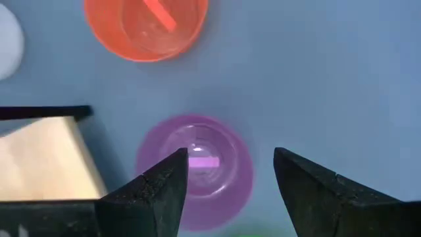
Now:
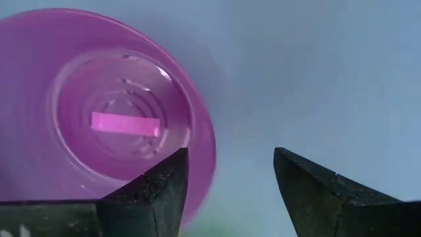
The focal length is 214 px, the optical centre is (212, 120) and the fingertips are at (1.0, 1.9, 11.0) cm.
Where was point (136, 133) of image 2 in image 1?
[206, 166]
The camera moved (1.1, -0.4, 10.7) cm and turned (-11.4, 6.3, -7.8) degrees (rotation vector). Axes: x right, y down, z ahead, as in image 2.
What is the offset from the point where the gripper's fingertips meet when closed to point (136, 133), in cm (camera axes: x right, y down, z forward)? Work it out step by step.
Match in image 1: (206, 166)
Lens distortion: small
Corrected for the turn = (206, 166) rotated by (11.4, -6.3, 7.8) degrees = (179, 120)
Parallax in x = 179 - 136 = 43 px
Pixels from centre = 179 - 212 = -33 px
Depth = (focal length × move right - pixels from centre × move ahead) / parallax = (214 × 1.1 - (-33) × 10.7) / 43 = (235.4 - (-353.1)) / 43 = 588.5 / 43 = 13.7 cm
Right of the camera = (x - centre x) × depth / focal length = (136 - 212) × 13.7 / 214 = -4.9 cm
Down from the camera = (y - centre y) × depth / focal length = (133 - 120) × 13.7 / 214 = 0.8 cm
From the fingertips = (right, down, depth) - fingertips = (-4.9, 0.8, 13.7) - (1.0, 1.9, 11.0) = (-5.9, -1.1, 2.7) cm
Would closing now pinch that exact spot? no
